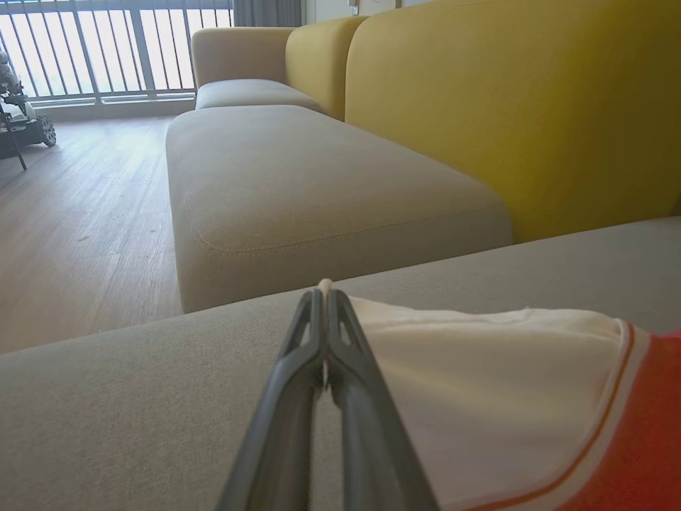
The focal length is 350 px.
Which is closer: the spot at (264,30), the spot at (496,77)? the spot at (496,77)
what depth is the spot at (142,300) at 0.868 metres
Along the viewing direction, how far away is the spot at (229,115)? 1.077 metres
